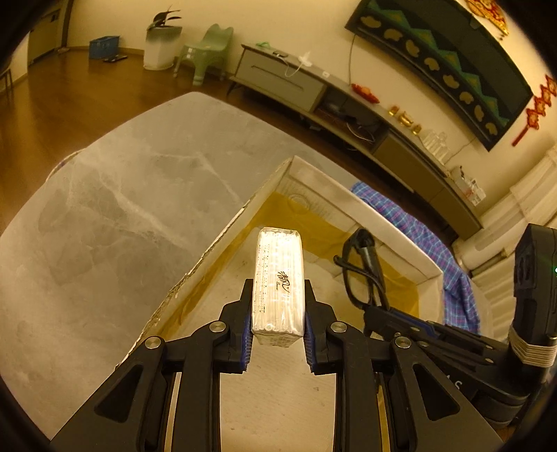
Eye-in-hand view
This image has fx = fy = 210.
Prompt: depth from camera for the marble table located at (122, 209)
[cm] Write numbers in words.
Response: twenty-two centimetres

Prompt: How far off is the white tissue pack located at (279, 271) from the white cardboard box located at (348, 205), in cm? Write numbers in words.
Response: thirteen centimetres

Prompt: Range to the spot at (297, 217), in cm? Write numbers in words.
Response: twenty-four centimetres

